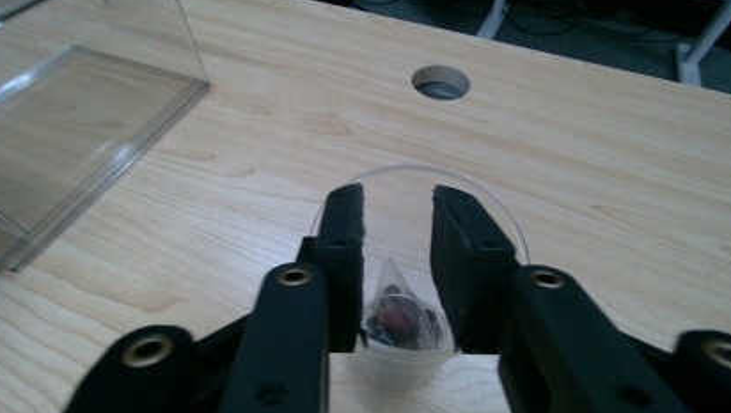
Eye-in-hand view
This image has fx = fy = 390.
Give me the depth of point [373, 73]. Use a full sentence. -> Along the camera's viewing axis, point [373, 73] is 33.4 cm out.
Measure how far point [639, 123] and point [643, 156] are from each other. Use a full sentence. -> From point [639, 123] to point [643, 156] it is 3.9 cm.
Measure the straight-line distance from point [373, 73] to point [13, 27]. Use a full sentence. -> The vector from point [373, 73] to point [13, 27] has a length of 23.2 cm.
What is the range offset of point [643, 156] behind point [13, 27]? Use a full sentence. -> The camera's distance to point [643, 156] is greater than its distance to point [13, 27] by 9.7 cm.
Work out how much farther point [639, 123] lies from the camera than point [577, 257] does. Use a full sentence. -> Point [639, 123] sits deeper in the scene than point [577, 257], by 7.2 cm.
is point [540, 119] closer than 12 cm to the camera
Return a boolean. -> False
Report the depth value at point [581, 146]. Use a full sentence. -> In camera coordinates, point [581, 146] has a depth of 28.4 cm.
